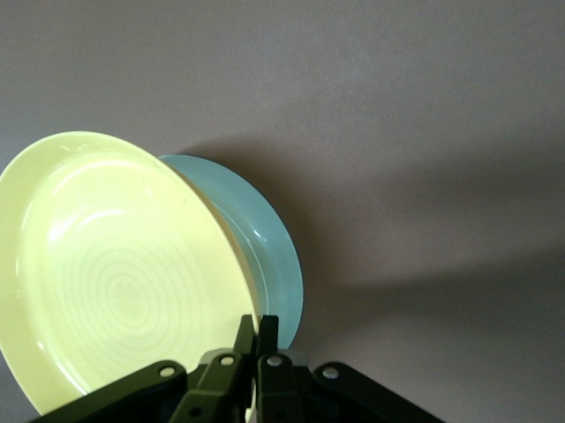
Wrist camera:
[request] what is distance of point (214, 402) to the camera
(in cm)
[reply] ~9.1 centimeters
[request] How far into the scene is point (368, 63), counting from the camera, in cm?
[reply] ~18.0 centimeters
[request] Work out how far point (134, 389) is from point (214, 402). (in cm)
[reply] ~2.8 centimeters
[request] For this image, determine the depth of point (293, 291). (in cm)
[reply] ~21.8 centimeters
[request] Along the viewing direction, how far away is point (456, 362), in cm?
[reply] ~19.2 centimeters
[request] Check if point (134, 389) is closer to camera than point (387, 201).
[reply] yes
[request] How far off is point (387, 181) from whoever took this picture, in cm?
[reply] ~18.6 centimeters
